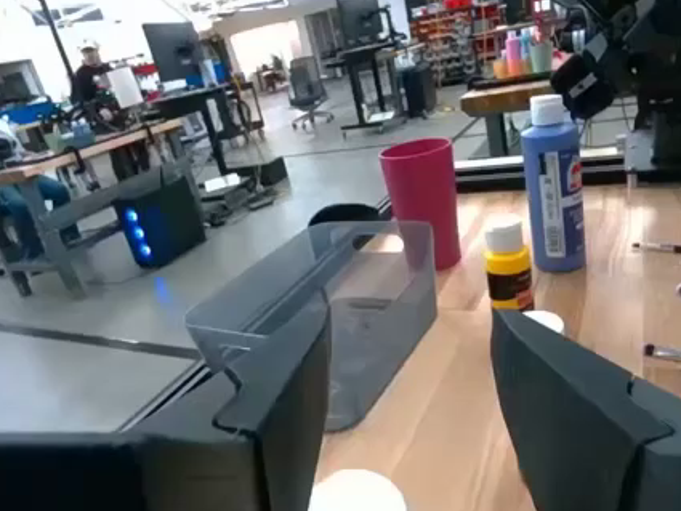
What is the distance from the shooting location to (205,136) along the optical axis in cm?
506.6

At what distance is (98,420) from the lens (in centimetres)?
199.5

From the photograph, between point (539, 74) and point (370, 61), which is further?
point (370, 61)

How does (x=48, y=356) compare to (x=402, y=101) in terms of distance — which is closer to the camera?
(x=48, y=356)

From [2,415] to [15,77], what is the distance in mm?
3407

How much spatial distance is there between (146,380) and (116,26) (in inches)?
150.05

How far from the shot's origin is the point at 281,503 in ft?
0.22

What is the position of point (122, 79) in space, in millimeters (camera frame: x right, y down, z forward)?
(-1373, -1116, 3339)

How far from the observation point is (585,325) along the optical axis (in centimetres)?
40.1

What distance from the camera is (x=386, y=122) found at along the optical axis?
5350mm

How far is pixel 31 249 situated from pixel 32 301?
0.34m

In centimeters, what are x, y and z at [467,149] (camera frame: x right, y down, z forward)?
(98.4, -82.0, 397.3)

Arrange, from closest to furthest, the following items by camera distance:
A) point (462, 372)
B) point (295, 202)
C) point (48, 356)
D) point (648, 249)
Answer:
point (462, 372) < point (648, 249) < point (48, 356) < point (295, 202)

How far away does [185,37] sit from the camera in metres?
3.99

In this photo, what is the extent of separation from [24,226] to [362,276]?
347.5 cm

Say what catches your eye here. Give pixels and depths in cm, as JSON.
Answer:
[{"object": "white cap", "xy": [364, 503], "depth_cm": 14.8}]

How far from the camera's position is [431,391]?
376mm

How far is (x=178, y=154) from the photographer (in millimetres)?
3767
